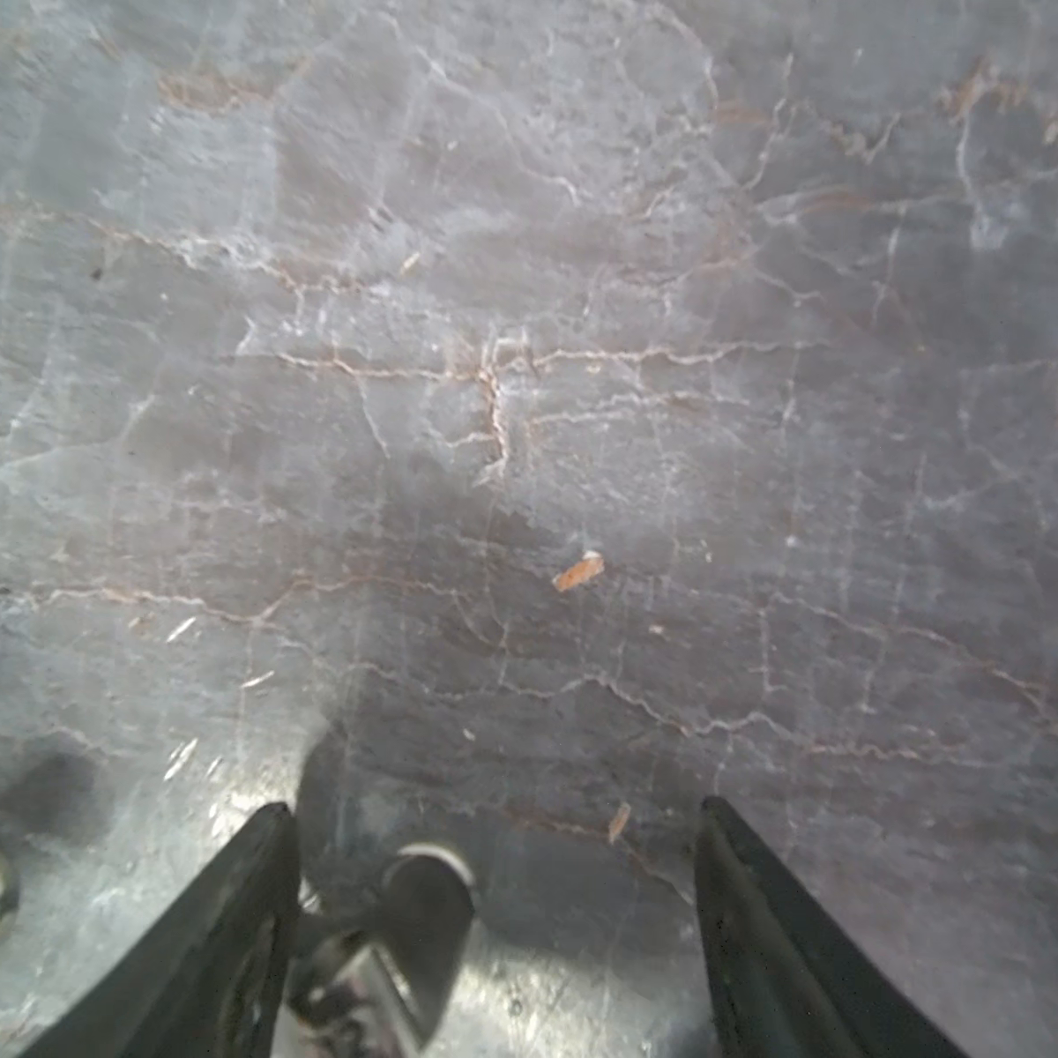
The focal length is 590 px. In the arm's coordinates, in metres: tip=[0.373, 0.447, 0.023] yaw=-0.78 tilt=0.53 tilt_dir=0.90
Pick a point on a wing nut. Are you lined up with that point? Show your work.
Wing nut: at (396, 924)
Going straight down, the gripper lands at: (490, 828)
Gap right in the picture ≈ -0.015 m
Gap up in the picture ≈ -0.011 m
Picture right, in the arm's axes = (cos(yaw), sin(yaw)) = (cos(-0.78), sin(-0.78)) = (0.711, -0.703)
Picture up, in the arm's axes = (-sin(yaw), cos(yaw)) = (0.703, 0.711)
Move = gap right × picture right + gap up × picture up = -0.015 × (0.711, -0.703) + (-0.011) × (0.703, 0.711) = (-0.018, 0.003) m
New position = tip + move = (0.373, 0.447) + (-0.018, 0.003) = (0.355, 0.450) m
Distance to move = √((-0.018)² + 0.003²) = 0.018 m
Lined up (within 0.02 m)? 0.018 < 0.02, so yes
